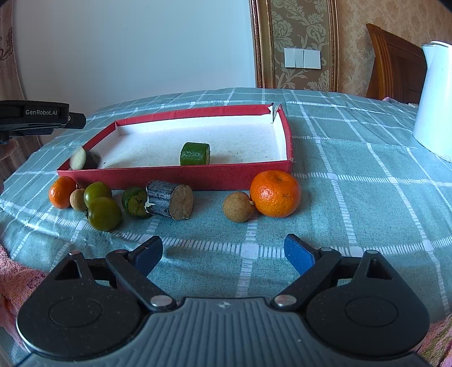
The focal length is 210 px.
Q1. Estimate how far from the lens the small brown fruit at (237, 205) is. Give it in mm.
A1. 167 mm, roughly.

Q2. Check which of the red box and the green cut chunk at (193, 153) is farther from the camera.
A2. The red box is further.

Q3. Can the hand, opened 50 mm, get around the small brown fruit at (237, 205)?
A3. Yes

